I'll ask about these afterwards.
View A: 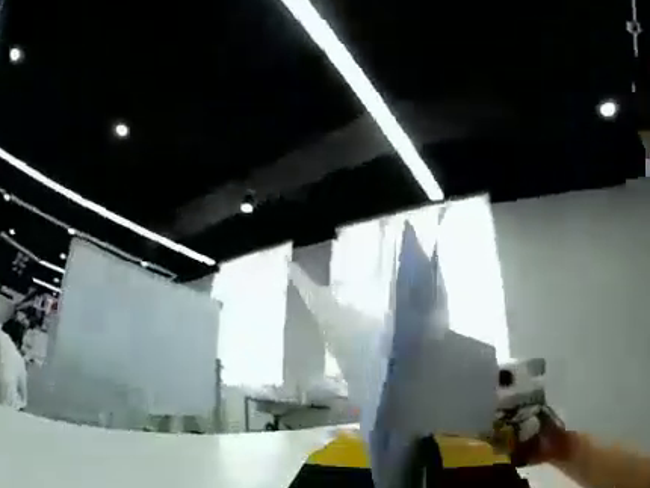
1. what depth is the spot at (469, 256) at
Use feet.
8.7 feet
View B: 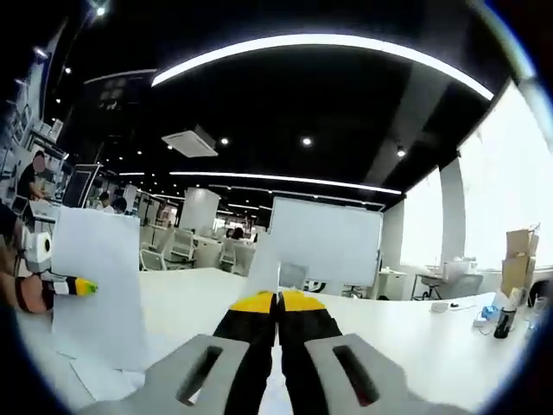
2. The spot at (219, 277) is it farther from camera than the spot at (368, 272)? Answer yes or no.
No
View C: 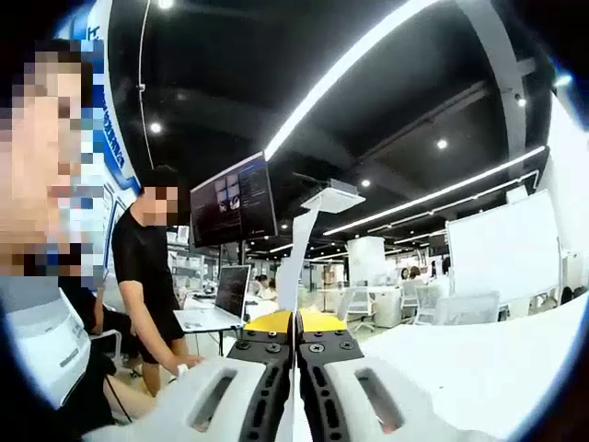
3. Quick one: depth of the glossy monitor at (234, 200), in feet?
2.8 feet
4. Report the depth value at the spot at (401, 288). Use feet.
10.5 feet
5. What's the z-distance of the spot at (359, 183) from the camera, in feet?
11.8 feet
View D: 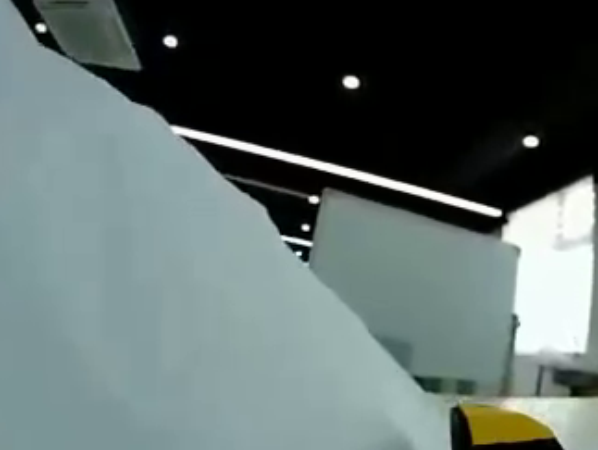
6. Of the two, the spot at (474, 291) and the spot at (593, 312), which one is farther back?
The spot at (593, 312)
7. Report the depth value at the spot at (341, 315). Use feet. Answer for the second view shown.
2.1 feet
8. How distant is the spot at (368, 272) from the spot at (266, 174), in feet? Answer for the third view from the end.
12.8 feet
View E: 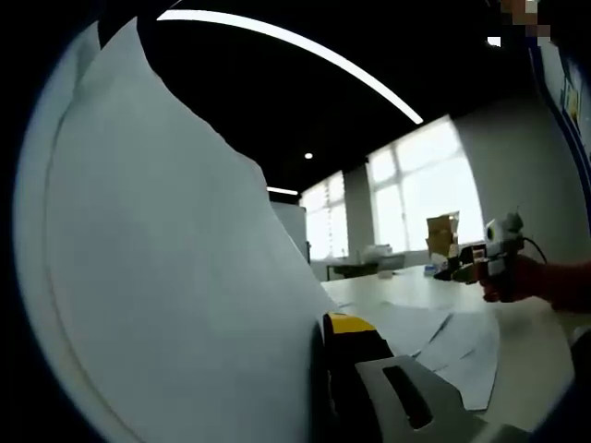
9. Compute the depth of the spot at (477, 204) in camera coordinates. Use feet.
5.5 feet
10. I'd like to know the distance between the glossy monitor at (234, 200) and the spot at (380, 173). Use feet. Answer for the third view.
10.3 feet
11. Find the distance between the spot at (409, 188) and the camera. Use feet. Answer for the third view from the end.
11.8 feet
